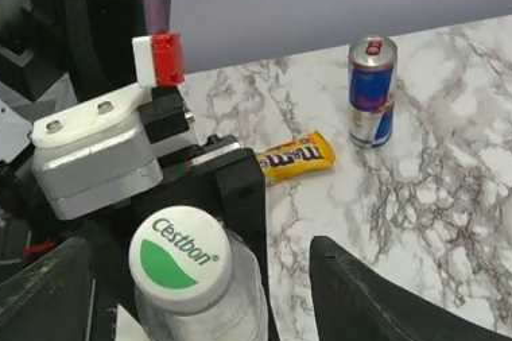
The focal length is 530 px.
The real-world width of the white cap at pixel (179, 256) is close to 0.031 m.
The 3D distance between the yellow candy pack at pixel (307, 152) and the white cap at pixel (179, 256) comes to 0.505 m.
